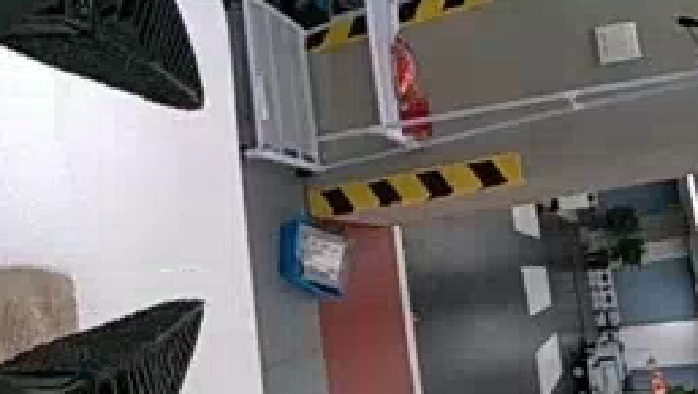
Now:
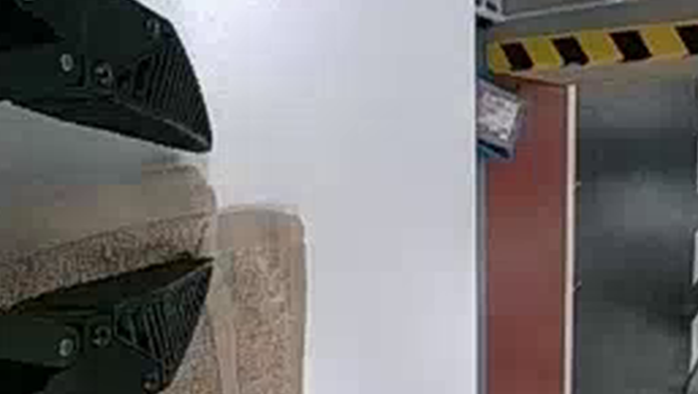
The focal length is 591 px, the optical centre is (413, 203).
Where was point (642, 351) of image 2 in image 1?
out of view
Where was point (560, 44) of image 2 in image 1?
[375, 187]
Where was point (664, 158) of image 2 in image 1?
[493, 287]
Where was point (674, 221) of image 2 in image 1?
[514, 345]
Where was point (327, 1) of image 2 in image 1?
[90, 114]
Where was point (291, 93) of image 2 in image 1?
[56, 183]
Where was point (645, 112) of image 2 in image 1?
[468, 246]
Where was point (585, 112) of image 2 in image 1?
[412, 251]
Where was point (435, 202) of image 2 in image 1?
[208, 282]
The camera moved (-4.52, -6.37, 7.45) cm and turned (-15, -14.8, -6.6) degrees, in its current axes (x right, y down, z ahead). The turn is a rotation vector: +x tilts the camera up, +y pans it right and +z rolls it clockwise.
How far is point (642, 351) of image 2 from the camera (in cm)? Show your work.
Same point in image 1: out of view, so can't triangulate
Estimated depth ≈ 431.5 cm
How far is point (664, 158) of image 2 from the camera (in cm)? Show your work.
Same point in image 1: (493, 287)
Lens distortion: small
With the camera's turn undone = (493, 287) rotated by (15, 14.8, 6.6) degrees = (656, 150)
Disparity in x = 656 − 664 = -8 px, too small to triangulate
Estimated depth ≈ 462.1 cm
